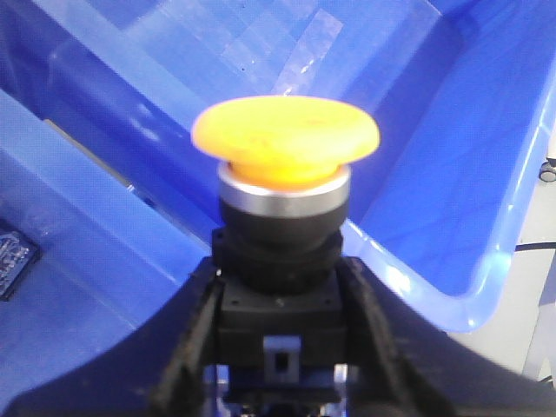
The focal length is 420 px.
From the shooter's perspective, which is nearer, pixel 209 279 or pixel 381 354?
pixel 381 354

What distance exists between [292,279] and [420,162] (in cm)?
28.2

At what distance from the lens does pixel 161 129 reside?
173 millimetres

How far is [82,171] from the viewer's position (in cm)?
14.0

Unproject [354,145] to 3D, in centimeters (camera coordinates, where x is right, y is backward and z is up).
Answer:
(1.6, -9.1, 0.9)

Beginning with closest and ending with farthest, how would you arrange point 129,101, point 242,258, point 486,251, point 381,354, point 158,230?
point 381,354
point 242,258
point 158,230
point 129,101
point 486,251

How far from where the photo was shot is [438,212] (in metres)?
0.26

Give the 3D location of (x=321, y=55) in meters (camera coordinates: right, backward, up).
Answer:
(0.042, -0.414, 0.130)

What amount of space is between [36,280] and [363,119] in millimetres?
238

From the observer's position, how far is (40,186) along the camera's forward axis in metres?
0.14

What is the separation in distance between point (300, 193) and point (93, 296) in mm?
222

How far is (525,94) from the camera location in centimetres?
28.5

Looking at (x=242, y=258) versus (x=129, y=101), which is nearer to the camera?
(x=242, y=258)

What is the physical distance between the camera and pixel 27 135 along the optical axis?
0.452ft

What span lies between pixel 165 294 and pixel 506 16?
446mm

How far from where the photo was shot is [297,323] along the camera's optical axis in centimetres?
9.5

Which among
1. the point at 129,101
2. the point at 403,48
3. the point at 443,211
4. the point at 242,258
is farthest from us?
the point at 403,48

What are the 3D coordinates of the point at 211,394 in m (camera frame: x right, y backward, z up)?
(-0.015, -0.094, -0.045)

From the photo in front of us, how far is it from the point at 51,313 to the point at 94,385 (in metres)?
0.23

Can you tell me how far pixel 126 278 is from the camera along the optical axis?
0.21m

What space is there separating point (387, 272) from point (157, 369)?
4.99 inches

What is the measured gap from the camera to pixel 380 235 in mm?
313

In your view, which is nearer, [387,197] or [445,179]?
[445,179]
